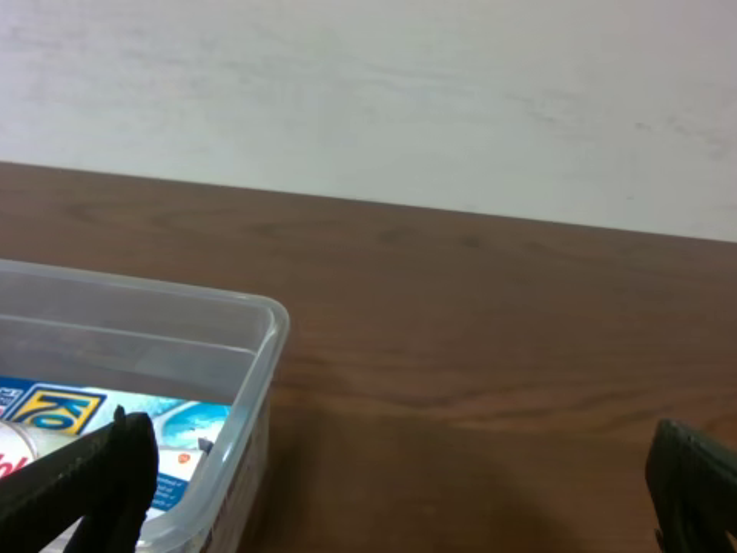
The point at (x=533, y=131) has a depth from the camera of 55.7 cm.
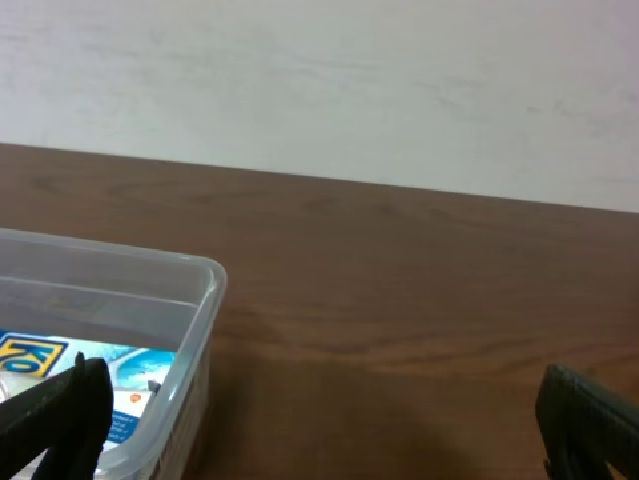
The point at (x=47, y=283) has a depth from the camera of 26.6 cm.
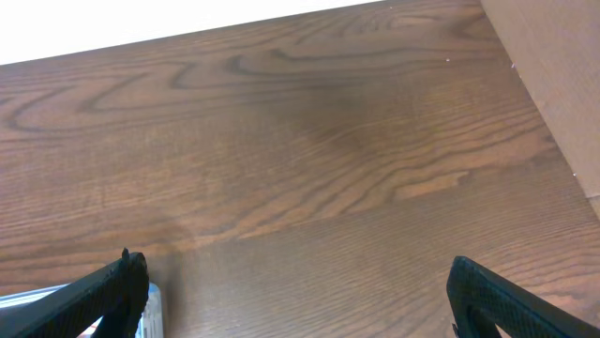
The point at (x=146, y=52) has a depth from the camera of 49.1 cm.
